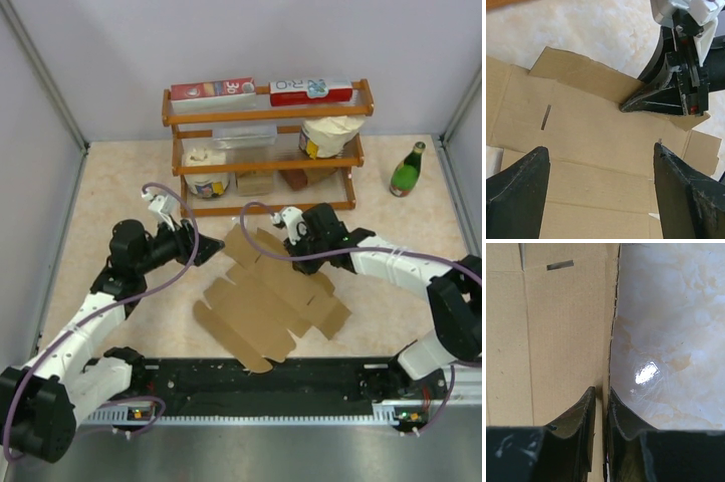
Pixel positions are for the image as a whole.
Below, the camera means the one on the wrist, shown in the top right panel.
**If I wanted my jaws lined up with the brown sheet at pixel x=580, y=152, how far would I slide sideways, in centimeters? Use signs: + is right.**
-2.5

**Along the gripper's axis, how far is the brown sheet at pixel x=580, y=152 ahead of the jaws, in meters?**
0.115

